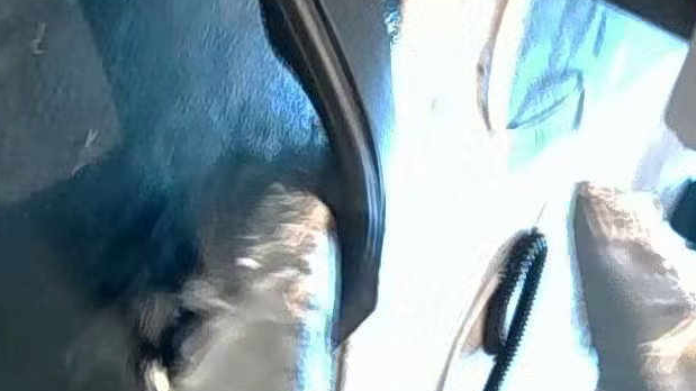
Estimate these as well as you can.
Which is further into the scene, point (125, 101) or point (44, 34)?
point (125, 101)

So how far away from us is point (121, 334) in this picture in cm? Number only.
35.7

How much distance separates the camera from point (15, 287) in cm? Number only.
29.4

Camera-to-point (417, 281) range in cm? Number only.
67.8

